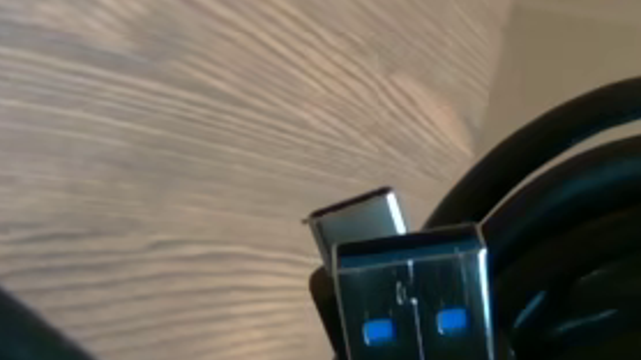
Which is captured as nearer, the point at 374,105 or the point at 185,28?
the point at 185,28

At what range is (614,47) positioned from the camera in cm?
79.7

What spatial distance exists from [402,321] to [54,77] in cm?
32.3

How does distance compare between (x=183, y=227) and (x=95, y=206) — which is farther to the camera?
(x=183, y=227)

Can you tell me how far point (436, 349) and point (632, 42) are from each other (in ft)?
2.63

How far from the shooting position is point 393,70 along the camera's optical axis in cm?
64.7

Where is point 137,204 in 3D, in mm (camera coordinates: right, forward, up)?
(-97, 434, -13)

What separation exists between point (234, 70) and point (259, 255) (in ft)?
0.46

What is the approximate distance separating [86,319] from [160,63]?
5.54 inches

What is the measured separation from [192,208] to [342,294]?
1.318ft

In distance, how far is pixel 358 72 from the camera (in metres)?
0.60

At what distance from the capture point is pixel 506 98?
2.795 feet

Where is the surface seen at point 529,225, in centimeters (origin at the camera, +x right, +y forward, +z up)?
(2.9, 10.3, -0.6)

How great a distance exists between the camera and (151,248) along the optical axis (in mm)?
452

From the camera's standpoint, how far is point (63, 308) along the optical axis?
410 mm

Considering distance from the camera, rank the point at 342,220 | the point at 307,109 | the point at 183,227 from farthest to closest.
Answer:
the point at 307,109
the point at 183,227
the point at 342,220

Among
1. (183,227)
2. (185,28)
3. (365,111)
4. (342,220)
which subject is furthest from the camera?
(365,111)

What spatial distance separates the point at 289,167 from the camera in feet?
1.80

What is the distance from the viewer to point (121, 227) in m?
0.43

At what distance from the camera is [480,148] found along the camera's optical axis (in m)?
0.86

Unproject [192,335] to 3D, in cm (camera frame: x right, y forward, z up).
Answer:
(-7.9, 50.3, -9.9)

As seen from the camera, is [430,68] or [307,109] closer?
[307,109]

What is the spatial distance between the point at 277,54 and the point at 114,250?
0.17 metres
